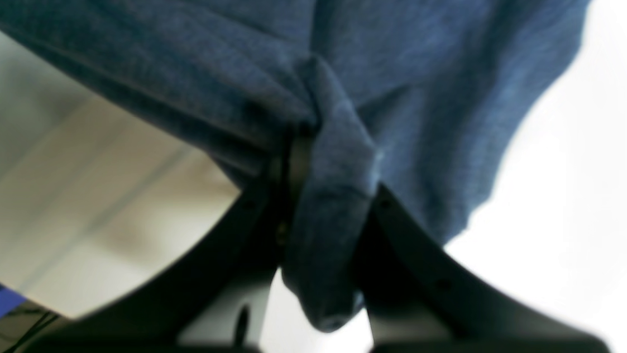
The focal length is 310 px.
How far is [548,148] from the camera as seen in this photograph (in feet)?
0.55

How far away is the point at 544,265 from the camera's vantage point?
182mm

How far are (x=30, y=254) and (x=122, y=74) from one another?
0.10 metres

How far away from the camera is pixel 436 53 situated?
134 millimetres

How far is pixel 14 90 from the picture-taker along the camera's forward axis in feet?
0.41

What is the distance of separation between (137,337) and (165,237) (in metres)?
0.11

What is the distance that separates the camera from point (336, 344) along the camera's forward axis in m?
0.17

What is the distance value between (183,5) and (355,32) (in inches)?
2.60

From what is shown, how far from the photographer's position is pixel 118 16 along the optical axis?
108 millimetres

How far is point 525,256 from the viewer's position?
179 mm

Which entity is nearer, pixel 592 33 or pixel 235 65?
pixel 235 65

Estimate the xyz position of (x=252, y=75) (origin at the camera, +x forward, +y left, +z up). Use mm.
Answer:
(111, 22, 37)

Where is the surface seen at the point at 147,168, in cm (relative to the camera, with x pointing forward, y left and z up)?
(13.7, 7.4, 0.4)

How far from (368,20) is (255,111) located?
60 mm

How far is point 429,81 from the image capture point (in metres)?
0.14

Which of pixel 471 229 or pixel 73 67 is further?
pixel 471 229

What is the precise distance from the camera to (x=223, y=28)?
0.11 m

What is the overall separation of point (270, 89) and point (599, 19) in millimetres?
178

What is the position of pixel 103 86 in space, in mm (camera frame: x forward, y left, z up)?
(118, 81, 35)

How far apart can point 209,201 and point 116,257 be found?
50mm
